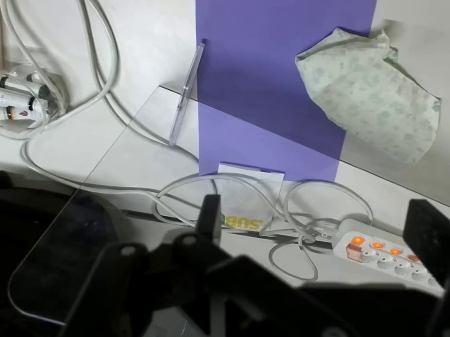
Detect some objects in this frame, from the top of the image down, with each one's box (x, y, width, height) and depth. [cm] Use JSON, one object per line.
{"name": "purple paper sheet", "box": [196, 0, 179, 172], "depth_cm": 55.3}
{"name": "crumpled patterned paper", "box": [295, 29, 146, 134], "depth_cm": 53.5}
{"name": "white battery", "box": [26, 72, 19, 12], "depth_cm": 56.2}
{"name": "purple paper sheet", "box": [199, 103, 140, 78], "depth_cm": 62.8}
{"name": "white paper packet", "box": [216, 163, 69, 68], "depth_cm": 69.4}
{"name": "white power strip", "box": [332, 220, 110, 72], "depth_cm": 68.3}

